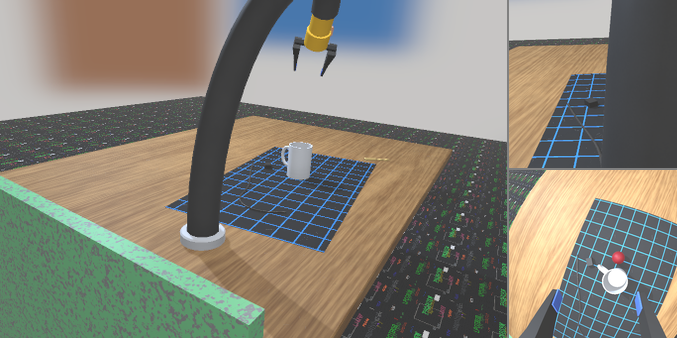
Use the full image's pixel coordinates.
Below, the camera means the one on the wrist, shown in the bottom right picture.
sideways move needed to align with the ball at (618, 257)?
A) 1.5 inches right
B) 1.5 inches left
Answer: A
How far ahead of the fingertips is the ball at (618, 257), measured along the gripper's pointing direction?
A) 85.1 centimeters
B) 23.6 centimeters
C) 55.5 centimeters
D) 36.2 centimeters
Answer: B
